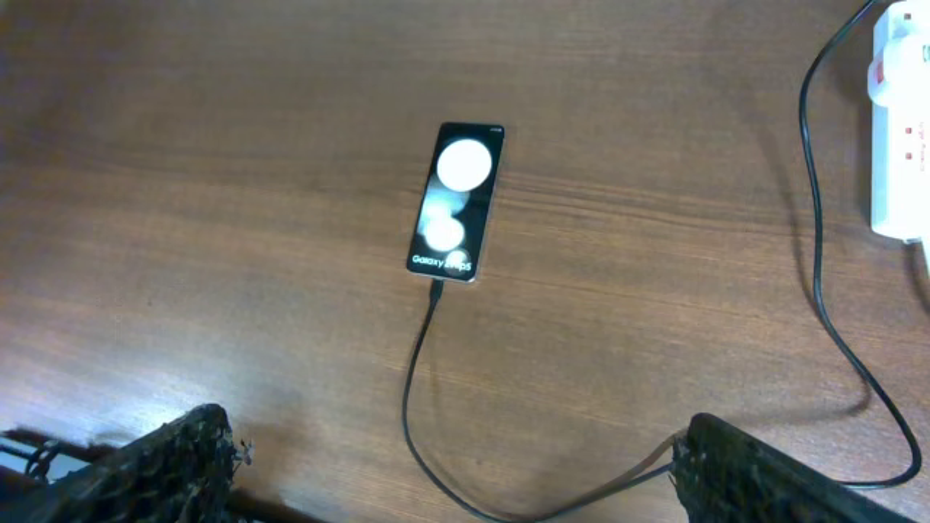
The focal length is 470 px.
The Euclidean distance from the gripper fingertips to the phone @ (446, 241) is 37.6 cm.
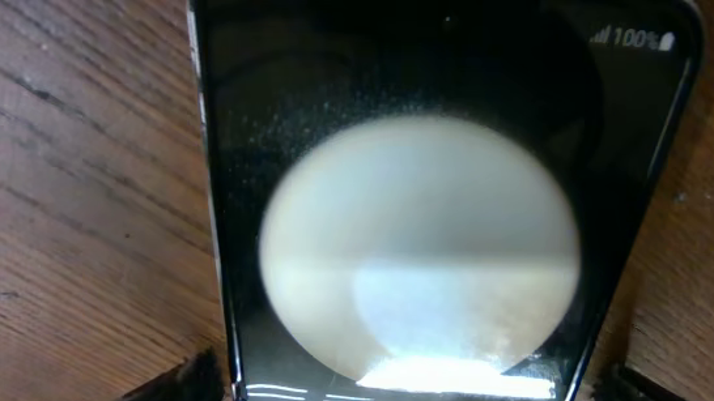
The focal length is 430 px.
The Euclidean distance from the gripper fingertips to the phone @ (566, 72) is 7.0 cm.
